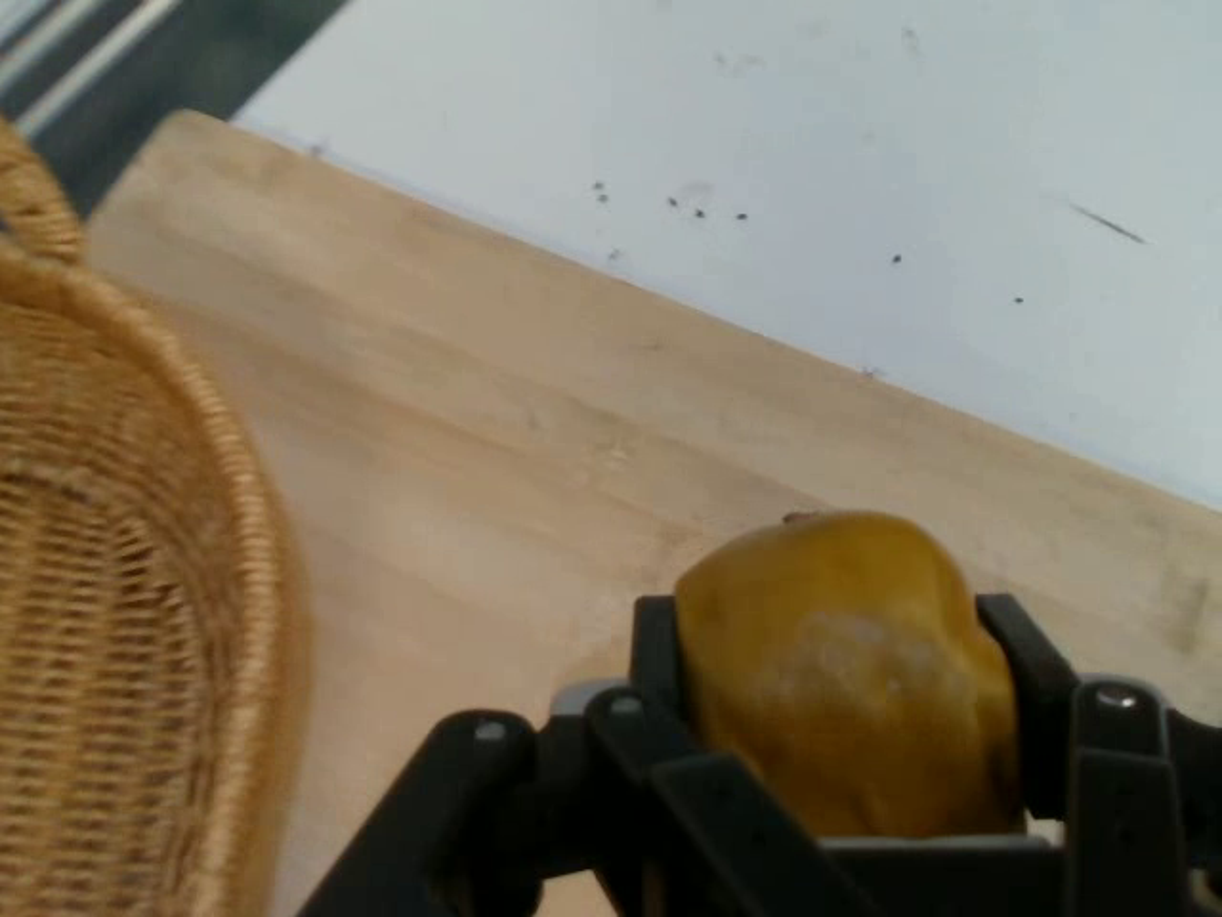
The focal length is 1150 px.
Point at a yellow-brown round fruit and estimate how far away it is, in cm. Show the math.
Position in the image: (841, 669)
Endpoints: (689, 685), (1009, 667)
Size in pixels = sqrt((1009 - 689)^2 + (685 - 667)^2) = 321 px
Actual size ≈ 4.1 cm
Depth = focal length * actual size / size in pixels = 1150 * 4.1 / 321 = 14.7 cm
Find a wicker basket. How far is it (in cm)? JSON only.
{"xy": [115, 575], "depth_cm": 34.7}
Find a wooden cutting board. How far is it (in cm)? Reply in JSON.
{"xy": [480, 440], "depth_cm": 37.0}
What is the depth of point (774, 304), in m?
0.399
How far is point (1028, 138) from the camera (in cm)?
42.1
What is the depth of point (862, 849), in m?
0.112
